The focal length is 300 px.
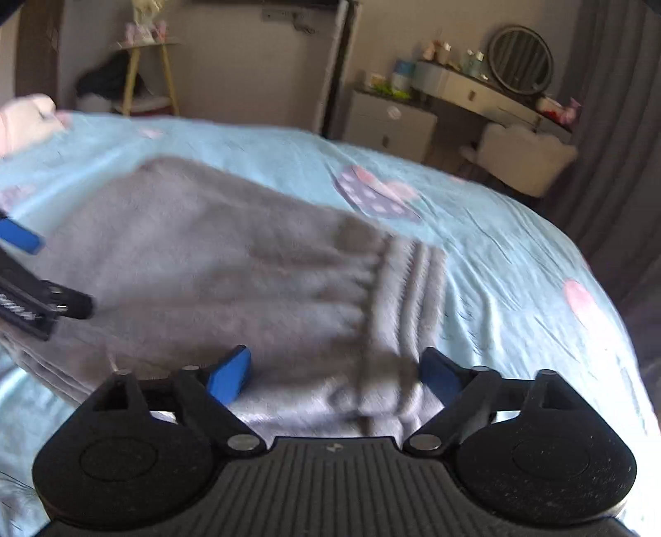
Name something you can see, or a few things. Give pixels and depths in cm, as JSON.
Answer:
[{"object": "ribbed waistband", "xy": [409, 285], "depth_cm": 19.2}]

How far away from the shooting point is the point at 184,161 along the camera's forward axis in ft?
0.89

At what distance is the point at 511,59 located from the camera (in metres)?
1.17

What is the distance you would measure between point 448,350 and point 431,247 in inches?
3.84

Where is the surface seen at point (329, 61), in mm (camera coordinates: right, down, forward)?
(-22, -1056, 1234)

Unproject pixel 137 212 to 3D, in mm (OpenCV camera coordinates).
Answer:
(-168, -57, 221)

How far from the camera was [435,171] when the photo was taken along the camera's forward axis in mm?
559

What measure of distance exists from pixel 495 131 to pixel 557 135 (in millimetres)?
450

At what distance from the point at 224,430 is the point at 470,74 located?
1.68 m

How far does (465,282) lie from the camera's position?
1.066 ft

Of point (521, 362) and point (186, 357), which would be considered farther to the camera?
point (521, 362)

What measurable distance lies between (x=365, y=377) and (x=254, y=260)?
12.6 cm

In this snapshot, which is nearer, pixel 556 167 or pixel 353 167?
pixel 353 167

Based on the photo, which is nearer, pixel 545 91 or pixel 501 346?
pixel 501 346

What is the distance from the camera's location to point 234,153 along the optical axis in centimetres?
44.1

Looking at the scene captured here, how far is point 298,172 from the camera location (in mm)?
426

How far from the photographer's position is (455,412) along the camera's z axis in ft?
0.22

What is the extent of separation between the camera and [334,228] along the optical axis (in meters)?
0.24
